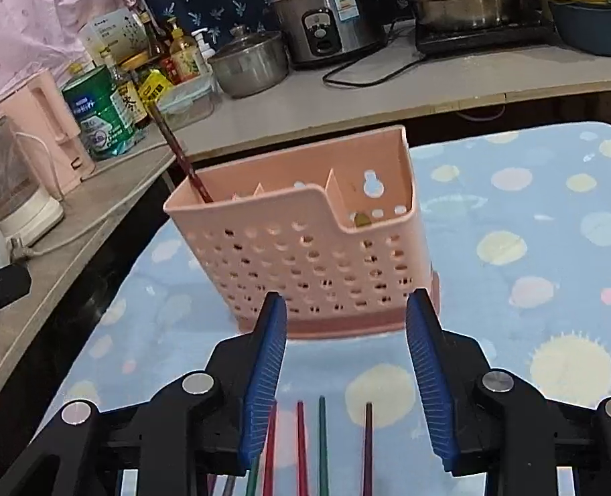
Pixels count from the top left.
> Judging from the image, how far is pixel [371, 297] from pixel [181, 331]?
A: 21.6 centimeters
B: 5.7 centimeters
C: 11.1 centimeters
A
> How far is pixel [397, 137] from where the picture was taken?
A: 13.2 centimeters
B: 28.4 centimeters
B
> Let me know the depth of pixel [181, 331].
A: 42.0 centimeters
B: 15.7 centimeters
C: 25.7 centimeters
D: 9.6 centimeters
A
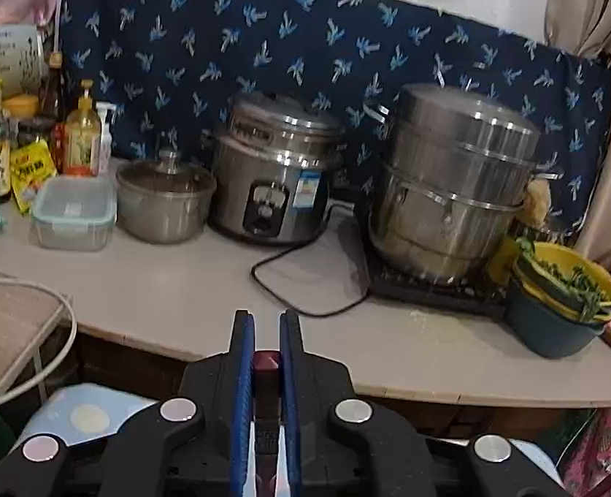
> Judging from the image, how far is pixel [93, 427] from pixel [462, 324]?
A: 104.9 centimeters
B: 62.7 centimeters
B
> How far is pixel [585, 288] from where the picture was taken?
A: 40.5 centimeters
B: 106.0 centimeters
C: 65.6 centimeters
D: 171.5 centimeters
C
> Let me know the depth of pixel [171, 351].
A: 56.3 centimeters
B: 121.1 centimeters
A
